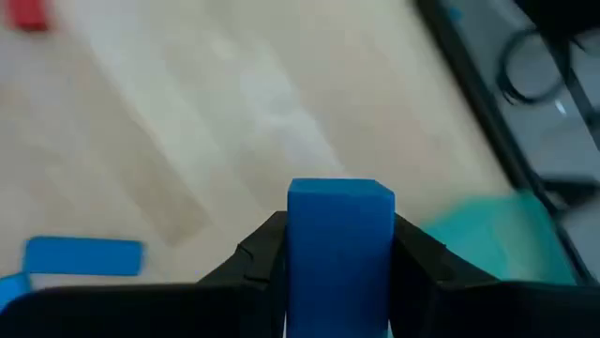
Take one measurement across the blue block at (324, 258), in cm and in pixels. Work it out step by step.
True size ≈ 2.8 cm
Edge pixels: (287, 258), (389, 258)
Size in the image = 389 - 287 = 102 px
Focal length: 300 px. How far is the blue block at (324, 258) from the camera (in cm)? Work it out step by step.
Depth = focal length · true size / size in the image = 300 · 2.8 / 102 = 8.2 cm
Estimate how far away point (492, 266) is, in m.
0.353
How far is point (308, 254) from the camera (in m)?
0.080
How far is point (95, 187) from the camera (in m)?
0.274
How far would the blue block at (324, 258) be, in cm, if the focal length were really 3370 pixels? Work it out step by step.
Depth = focal length · true size / size in the image = 3370 · 2.8 / 102 = 92.5 cm
